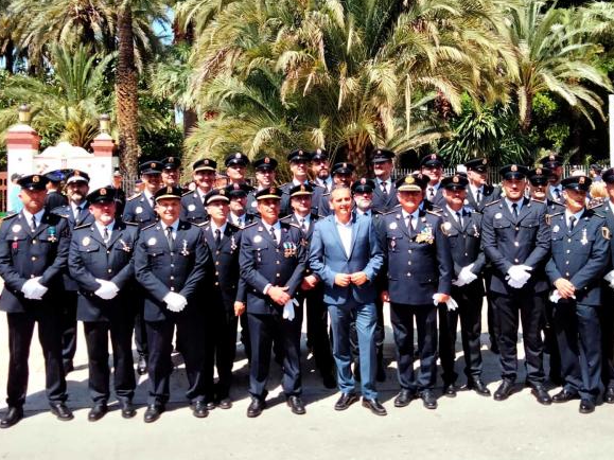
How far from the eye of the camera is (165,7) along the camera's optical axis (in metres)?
24.2

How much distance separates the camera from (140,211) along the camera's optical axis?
731cm

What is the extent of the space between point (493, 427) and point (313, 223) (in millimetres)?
2243

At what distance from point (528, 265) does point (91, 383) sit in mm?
3735

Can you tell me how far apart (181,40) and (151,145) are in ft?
19.6

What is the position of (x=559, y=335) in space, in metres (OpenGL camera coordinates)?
(2.11, -0.88, -5.83)

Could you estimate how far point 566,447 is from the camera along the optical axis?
15.7 ft

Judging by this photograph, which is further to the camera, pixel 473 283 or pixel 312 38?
pixel 312 38

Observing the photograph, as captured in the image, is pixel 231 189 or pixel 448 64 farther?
pixel 448 64

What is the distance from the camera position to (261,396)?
223 inches

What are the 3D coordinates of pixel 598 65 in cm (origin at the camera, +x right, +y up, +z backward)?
(1106, 626, -2651)

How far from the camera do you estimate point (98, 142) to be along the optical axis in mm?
16459

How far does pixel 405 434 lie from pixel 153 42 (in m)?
26.6

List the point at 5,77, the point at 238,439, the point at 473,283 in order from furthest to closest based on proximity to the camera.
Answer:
the point at 5,77 > the point at 473,283 > the point at 238,439

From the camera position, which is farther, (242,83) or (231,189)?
(242,83)

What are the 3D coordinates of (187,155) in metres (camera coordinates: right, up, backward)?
(-2.92, 1.82, -16.86)

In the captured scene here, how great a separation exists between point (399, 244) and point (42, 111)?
75.5 ft

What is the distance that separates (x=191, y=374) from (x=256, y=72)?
10.4m

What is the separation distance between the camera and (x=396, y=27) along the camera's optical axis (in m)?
13.8

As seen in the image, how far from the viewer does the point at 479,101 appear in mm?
17019

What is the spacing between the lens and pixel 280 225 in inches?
230

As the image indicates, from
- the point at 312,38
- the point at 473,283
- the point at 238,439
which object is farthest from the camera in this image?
the point at 312,38

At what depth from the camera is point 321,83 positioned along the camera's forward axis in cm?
1347
